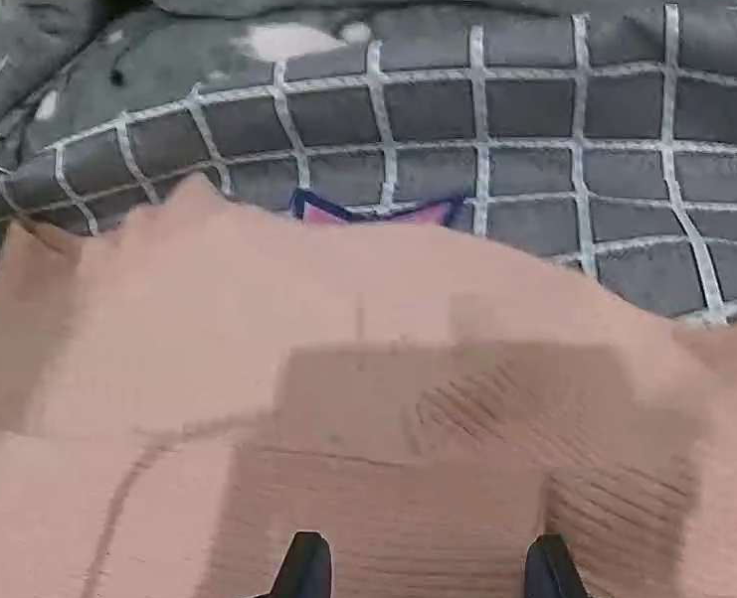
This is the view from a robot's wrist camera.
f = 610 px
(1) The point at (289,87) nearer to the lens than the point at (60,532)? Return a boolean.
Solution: False
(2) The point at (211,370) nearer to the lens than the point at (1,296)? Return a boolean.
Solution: True
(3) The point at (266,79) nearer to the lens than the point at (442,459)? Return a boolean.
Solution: False
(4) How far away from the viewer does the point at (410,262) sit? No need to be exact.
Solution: Approximately 228mm
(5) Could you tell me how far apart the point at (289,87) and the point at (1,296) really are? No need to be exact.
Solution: Approximately 179mm
